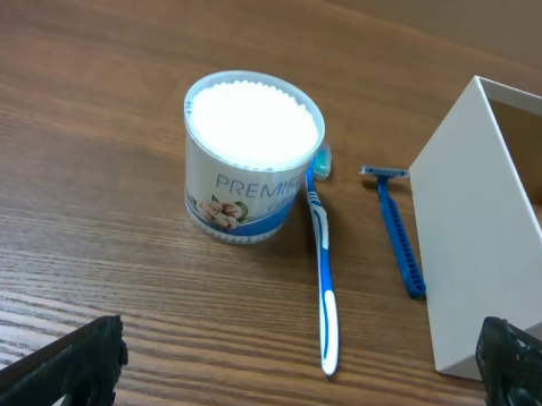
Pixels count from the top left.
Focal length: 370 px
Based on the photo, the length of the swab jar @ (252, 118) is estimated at 4.3 inches.
